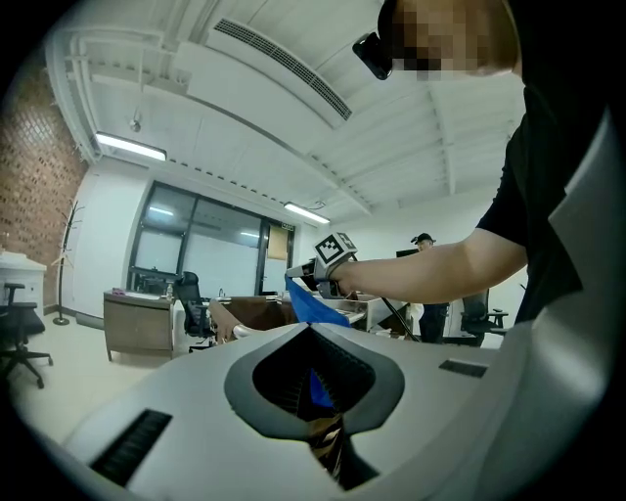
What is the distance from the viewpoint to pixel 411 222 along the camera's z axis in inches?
112.02

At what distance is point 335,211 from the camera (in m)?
4.068

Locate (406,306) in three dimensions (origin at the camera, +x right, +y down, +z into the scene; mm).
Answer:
(660, 404, 890)

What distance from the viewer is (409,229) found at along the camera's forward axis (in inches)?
112.30

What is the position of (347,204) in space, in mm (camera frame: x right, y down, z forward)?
(918, -1130, 3638)

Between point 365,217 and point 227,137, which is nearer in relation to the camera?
point 227,137

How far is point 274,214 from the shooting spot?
150.25 inches

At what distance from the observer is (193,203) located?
8.316 feet

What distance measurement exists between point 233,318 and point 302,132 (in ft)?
5.771

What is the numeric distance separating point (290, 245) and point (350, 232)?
169.9 cm

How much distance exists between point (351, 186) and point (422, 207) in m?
1.636

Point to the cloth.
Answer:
[316, 304]

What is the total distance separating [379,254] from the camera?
3.227 meters

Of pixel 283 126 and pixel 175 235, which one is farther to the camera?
pixel 175 235

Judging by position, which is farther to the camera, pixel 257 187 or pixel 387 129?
pixel 257 187

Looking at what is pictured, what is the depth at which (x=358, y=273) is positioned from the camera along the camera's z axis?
310 mm

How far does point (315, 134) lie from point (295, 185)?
5.264 ft

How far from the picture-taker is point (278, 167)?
2.395 m
